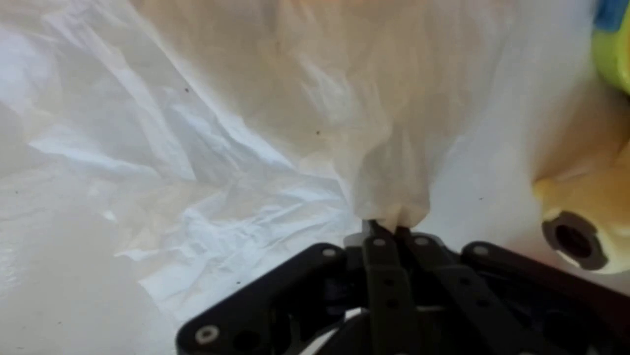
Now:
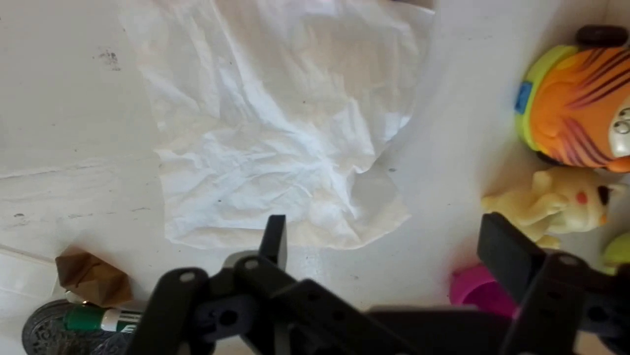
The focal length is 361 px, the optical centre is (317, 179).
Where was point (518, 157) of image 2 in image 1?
[593, 108]
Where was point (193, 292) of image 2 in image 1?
on the gripper
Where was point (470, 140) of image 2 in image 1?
[514, 90]
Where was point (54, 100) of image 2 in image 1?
out of view
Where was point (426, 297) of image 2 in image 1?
hidden
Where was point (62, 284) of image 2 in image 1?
out of view
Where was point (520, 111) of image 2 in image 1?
[611, 28]
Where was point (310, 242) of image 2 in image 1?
hidden
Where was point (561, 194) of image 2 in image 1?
out of view
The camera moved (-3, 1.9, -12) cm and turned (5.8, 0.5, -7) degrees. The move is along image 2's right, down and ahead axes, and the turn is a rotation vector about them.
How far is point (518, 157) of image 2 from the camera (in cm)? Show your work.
Match in image 1: (593, 108)
Lens distortion: small
Without the rotation = (593, 108) rotated by (-5.8, -0.5, 7) degrees = (590, 179)
Shift in x = 590 - 518 = 72 px
Pixels from centre = 590 - 317 = 273 px
Depth = (focal length × move right - pixels from centre × move ahead) / shift = (361 × (-3) - 273 × (-12)) / 72 = (-1083 - (-3276)) / 72 = 2193 / 72 = 30.5 cm
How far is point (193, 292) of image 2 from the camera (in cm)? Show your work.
Match in image 1: it moves with the camera, so can't triangulate
Depth ≈ 10.0 cm
